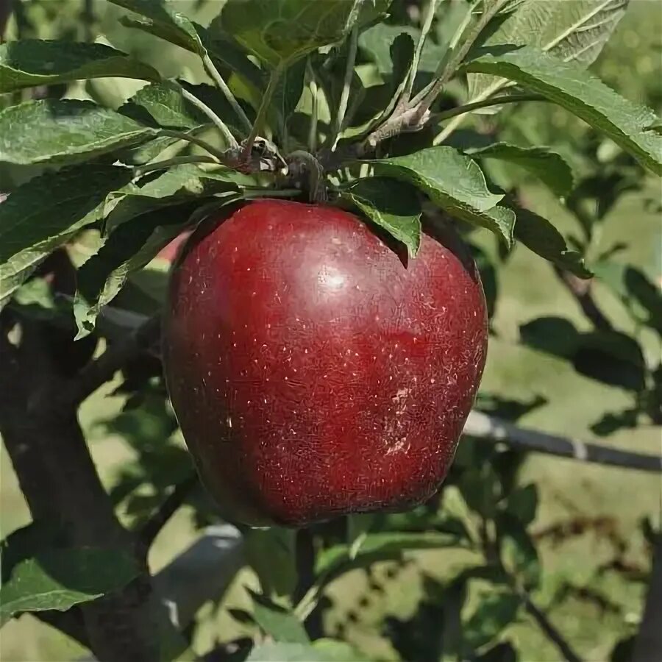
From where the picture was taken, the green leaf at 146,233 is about 388 mm away.
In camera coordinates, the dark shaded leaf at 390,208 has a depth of 371 mm.
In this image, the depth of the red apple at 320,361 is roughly 370 mm.
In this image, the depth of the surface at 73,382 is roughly 471 mm.
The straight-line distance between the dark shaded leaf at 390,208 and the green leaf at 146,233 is 62 mm.
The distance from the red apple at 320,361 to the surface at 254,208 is 40 mm.
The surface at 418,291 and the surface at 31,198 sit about 93 mm from each other.
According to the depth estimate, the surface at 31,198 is 367 mm from the camera.
